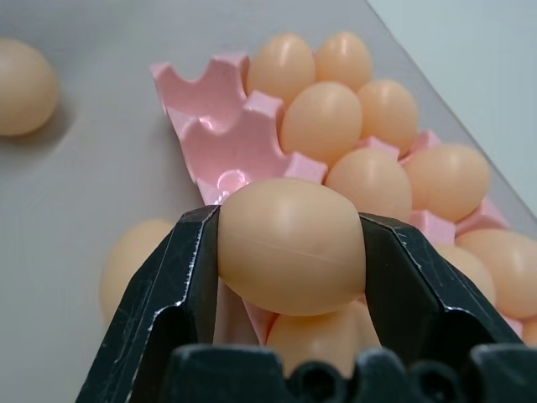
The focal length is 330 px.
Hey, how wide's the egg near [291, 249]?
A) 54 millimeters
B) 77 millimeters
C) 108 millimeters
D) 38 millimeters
D
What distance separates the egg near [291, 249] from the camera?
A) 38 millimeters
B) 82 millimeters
B
